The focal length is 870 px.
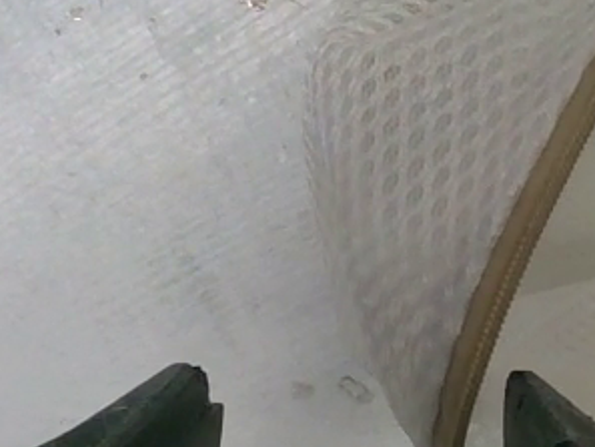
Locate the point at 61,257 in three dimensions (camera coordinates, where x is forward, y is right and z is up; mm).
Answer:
(269, -70, -11)

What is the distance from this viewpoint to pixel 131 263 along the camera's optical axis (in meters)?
0.268

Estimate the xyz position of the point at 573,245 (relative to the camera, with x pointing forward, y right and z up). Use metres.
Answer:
(0.251, 0.082, -0.006)

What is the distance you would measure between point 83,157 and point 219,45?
0.171ft

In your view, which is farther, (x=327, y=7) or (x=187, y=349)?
(x=187, y=349)

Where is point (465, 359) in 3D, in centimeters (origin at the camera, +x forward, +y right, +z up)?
(12.7, 2.5, -2.0)

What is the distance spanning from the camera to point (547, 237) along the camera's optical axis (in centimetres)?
25.2

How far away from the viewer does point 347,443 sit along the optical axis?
0.892 ft

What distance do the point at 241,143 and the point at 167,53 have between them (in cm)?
3.2

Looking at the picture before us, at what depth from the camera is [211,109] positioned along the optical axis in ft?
0.842

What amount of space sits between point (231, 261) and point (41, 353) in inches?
2.65

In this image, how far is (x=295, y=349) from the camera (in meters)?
0.268

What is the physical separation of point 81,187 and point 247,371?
0.244ft

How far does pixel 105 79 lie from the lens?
0.846 ft

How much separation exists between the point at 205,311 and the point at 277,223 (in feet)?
0.117

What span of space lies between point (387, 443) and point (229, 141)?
106mm

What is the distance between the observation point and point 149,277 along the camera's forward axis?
268mm

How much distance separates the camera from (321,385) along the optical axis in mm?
269

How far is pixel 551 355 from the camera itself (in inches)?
8.71
